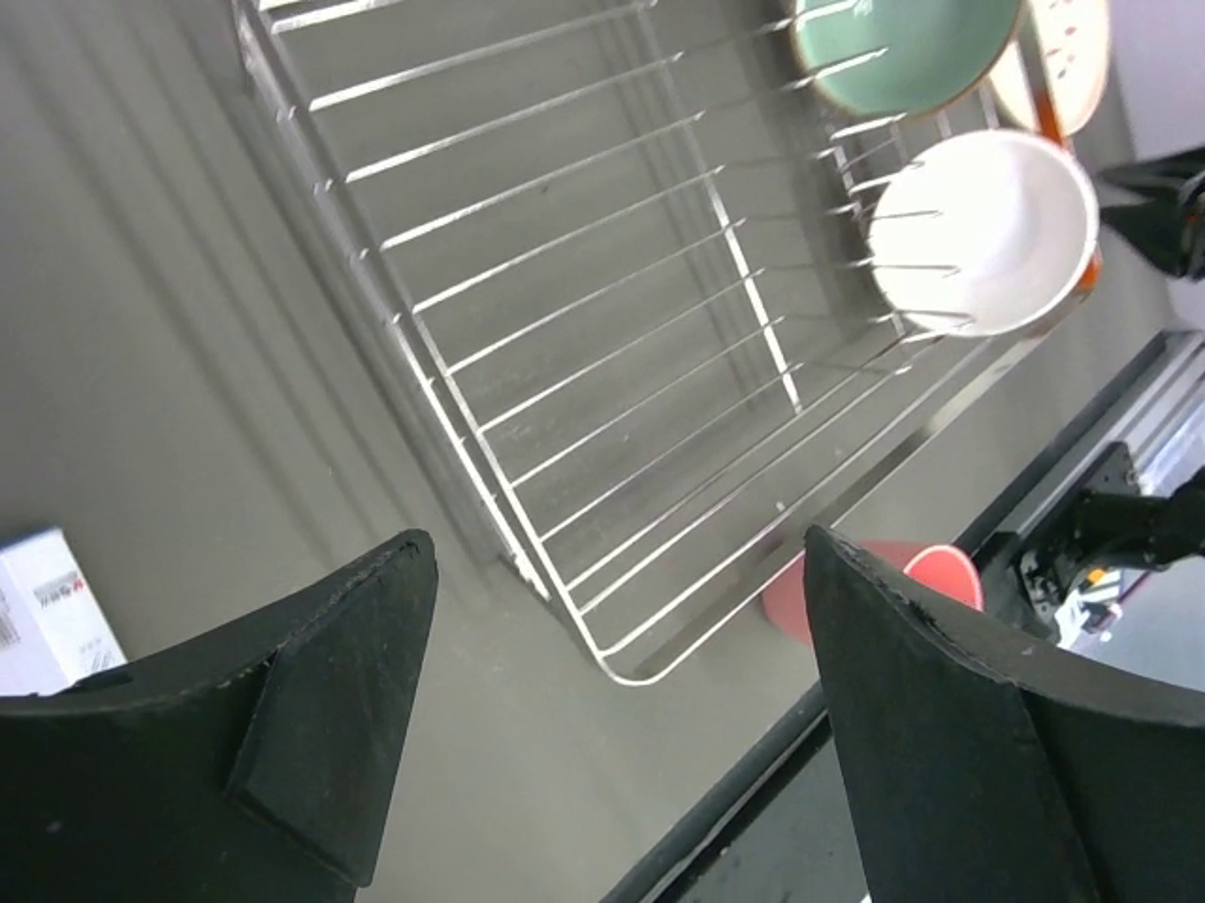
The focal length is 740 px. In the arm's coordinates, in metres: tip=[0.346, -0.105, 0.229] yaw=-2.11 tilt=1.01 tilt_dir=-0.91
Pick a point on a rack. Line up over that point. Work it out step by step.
Rack: pixel (592, 207)
Spot straight below the gripper: (387, 511)
Error right in the image ≈ 0.102 m
Error up in the image ≈ 0.157 m
Image right, in the arm's axes = (cos(yaw), sin(yaw)) = (cos(-2.11), sin(-2.11)) = (-0.513, -0.858)
Image up, in the arm's axes = (-sin(yaw), cos(yaw)) = (0.858, -0.513)
Move = error right × image right + error up × image up = 0.102 × (-0.513, -0.858) + 0.157 × (0.858, -0.513) = (0.082, -0.168) m
Target = tip + move = (0.346, -0.105) + (0.082, -0.168) = (0.428, -0.273) m
Distance to move = √(0.082² + (-0.168)²) = 0.187 m
Lined up before the move (within 0.02 m)? 0.187 ≥ 0.02, so no
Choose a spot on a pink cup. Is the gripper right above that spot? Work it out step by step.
Pink cup: pixel (944, 569)
Spot straight below the gripper: (387, 511)
Error right in the image ≈ 0.280 m
Error up in the image ≈ -0.034 m
Image right, in the arm's axes = (cos(yaw), sin(yaw)) = (cos(-2.11), sin(-2.11)) = (-0.513, -0.858)
Image up, in the arm's axes = (-sin(yaw), cos(yaw)) = (0.858, -0.513)
Move = error right × image right + error up × image up = 0.280 × (-0.513, -0.858) + (-0.034) × (0.858, -0.513) = (-0.173, -0.223) m
Target = tip + move = (0.346, -0.105) + (-0.173, -0.223) = (0.173, -0.328) m
Distance to move = √((-0.173)² + (-0.223)²) = 0.282 m
Lined up (within 0.02 m)? 0.282 ≥ 0.02, so no
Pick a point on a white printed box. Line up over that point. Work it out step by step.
White printed box: pixel (57, 638)
Spot straight below the gripper: (387, 511)
Error right in the image ≈ -0.120 m
Error up in the image ≈ -0.043 m
Image right, in the arm's axes = (cos(yaw), sin(yaw)) = (cos(-2.11), sin(-2.11)) = (-0.513, -0.858)
Image up, in the arm's axes = (-sin(yaw), cos(yaw)) = (0.858, -0.513)
Move = error right × image right + error up × image up = -0.120 × (-0.513, -0.858) + (-0.043) × (0.858, -0.513) = (0.025, 0.125) m
Target = tip + move = (0.346, -0.105) + (0.025, 0.125) = (0.371, 0.020) m
Distance to move = √(0.025² + 0.125²) = 0.127 m
Lined up before the move (within 0.02 m)? 0.127 ≥ 0.02, so no
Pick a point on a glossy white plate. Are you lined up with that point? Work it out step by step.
Glossy white plate: pixel (985, 230)
Spot straight below the gripper: (387, 511)
Error right in the image ≈ 0.321 m
Error up in the image ≈ 0.161 m
Image right, in the arm's axes = (cos(yaw), sin(yaw)) = (cos(-2.11), sin(-2.11)) = (-0.513, -0.858)
Image up, in the arm's axes = (-sin(yaw), cos(yaw)) = (0.858, -0.513)
Move = error right × image right + error up × image up = 0.321 × (-0.513, -0.858) + 0.161 × (0.858, -0.513) = (-0.027, -0.358) m
Target = tip + move = (0.346, -0.105) + (-0.027, -0.358) = (0.319, -0.463) m
Distance to move = √((-0.027)² + (-0.358)²) = 0.359 m
Lined up (within 0.02 m)? 0.359 ≥ 0.02, so no
